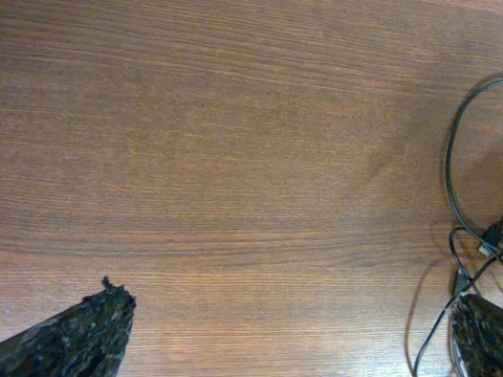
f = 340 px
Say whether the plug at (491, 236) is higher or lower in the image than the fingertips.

Higher

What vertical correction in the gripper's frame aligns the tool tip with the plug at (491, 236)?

Down 0.126 m

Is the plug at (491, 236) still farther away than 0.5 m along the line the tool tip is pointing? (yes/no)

No

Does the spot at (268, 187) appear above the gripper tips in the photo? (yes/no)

Yes

